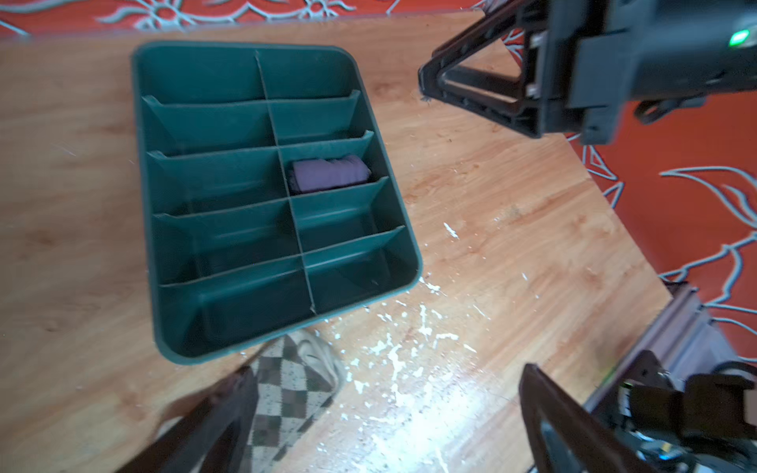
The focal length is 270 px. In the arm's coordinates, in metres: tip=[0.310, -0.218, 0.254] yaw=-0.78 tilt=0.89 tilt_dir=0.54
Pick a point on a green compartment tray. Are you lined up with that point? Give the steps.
Green compartment tray: at (282, 237)
Where the gripper would land, going straight down: (323, 356)
Offset right in the picture ≈ -0.059 m
Offset up in the picture ≈ 0.128 m
Picture right, in the arm's axes = (cos(yaw), sin(yaw)) = (cos(-0.78), sin(-0.78)) = (0.711, -0.703)
Picture up, in the arm's axes = (-sin(yaw), cos(yaw)) = (0.703, 0.711)
Move = offset right × picture right + offset up × picture up = -0.059 × (0.711, -0.703) + 0.128 × (0.703, 0.711) = (0.048, 0.132) m
Goal = tip + move = (0.310, -0.218) + (0.048, 0.132) = (0.358, -0.086) m
Length of the move = √(0.048² + 0.132²) = 0.140 m
Lined up (within 0.02 m)? 0.140 ≥ 0.02, so no
